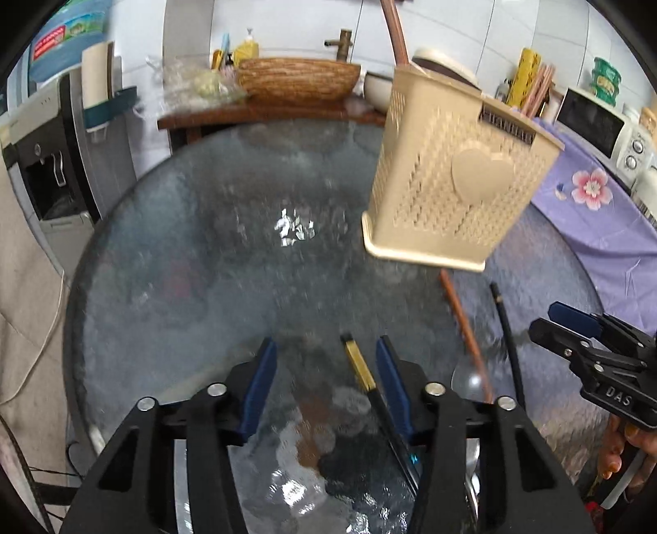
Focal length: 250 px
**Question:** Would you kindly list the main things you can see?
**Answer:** I can see a round table, a beige slotted holder, chopsticks, a spoon, grippers, a woven basket, a water dispenser, a purple cloth and a white microwave-like appliance.

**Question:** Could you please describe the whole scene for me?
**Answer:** A dark round table stands in a kitchen with white wall tiles, and black gripper jaws with blue tips reach in from the bottom of the view. A few long utensils lie on the table near a beige slotted holder, and another gripper is held by a hand at the right. Behind the table are a water dispenser, a wooden surface with a woven basket, and a white appliance beside a purple cloth.

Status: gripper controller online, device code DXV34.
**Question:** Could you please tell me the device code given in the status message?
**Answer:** DXV34

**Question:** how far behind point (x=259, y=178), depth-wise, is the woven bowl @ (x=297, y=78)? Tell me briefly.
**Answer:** About 0.212 meters.

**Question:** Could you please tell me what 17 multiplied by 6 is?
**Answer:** 102

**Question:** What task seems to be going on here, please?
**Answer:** Probably sorting utensils into a holder

